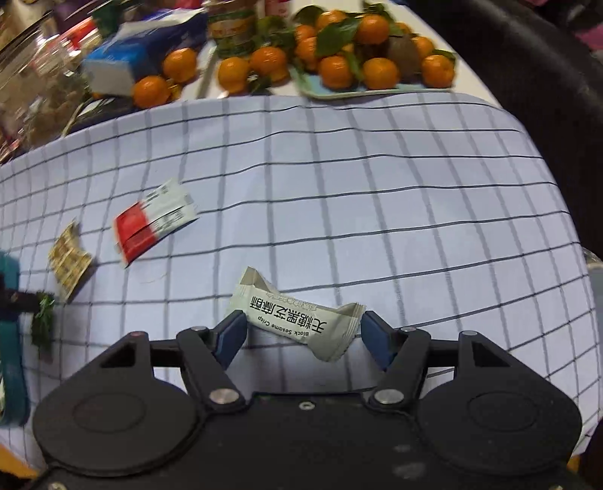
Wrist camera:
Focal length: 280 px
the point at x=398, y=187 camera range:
0.217 meters
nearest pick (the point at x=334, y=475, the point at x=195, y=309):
The point at x=334, y=475
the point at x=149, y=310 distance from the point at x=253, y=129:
0.184 meters
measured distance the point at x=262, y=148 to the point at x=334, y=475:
0.238 meters
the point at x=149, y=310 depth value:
0.182 meters
